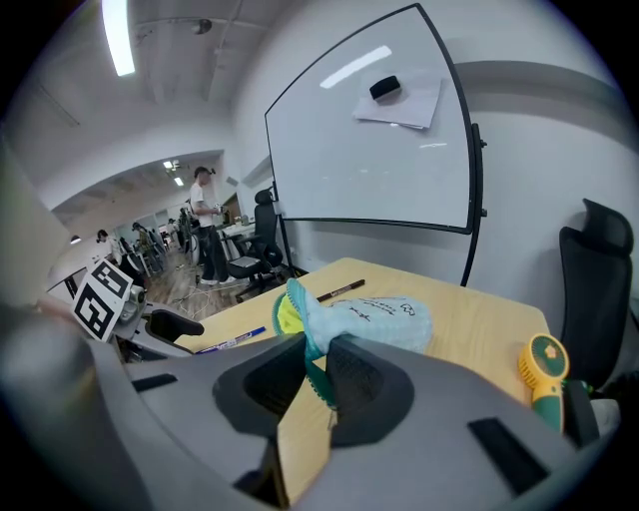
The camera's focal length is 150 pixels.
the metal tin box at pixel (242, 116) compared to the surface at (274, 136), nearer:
metal tin box not found
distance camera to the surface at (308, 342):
97 millimetres
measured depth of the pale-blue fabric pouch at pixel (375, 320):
101 millimetres
